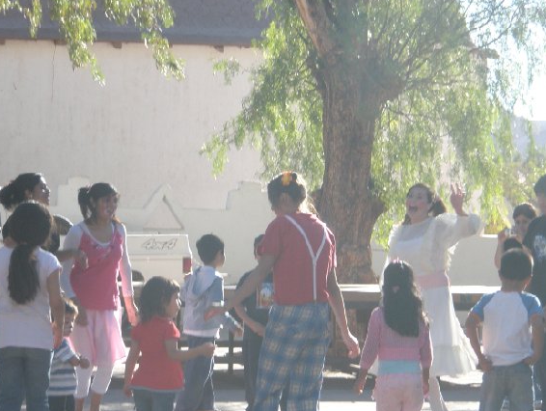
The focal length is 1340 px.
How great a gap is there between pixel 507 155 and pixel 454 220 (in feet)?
31.8

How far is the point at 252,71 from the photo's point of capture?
19437mm

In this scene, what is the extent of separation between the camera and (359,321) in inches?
604

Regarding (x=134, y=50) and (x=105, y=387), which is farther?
(x=134, y=50)

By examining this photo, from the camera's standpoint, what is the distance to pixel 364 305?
13786 mm

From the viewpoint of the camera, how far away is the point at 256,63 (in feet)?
88.0

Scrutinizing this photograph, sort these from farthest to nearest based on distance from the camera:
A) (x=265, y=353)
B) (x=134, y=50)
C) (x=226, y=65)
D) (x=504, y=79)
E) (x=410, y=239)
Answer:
(x=134, y=50) → (x=226, y=65) → (x=504, y=79) → (x=410, y=239) → (x=265, y=353)

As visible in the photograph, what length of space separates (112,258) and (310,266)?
100 inches

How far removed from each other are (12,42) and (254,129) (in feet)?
30.6

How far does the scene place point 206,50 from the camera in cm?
2716

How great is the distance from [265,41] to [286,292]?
1193 centimetres

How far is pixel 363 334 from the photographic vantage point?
1528 cm

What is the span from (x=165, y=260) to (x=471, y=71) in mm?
4895

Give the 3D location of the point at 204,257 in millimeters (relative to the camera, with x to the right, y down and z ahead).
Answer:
(-546, 409, 10625)

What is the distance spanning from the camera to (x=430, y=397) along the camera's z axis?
9990 millimetres

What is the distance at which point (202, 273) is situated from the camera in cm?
1057

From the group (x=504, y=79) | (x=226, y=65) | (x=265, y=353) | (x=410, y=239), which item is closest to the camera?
(x=265, y=353)

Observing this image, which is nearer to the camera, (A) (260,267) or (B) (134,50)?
(A) (260,267)

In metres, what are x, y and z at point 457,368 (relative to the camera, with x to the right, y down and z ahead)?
(1.37, 1.21, 9.90)

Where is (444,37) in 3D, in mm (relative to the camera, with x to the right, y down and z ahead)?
(2033, -1999, 15893)

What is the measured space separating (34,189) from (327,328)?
241 centimetres

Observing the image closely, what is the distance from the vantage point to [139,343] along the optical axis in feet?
25.8

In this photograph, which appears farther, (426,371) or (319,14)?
(319,14)
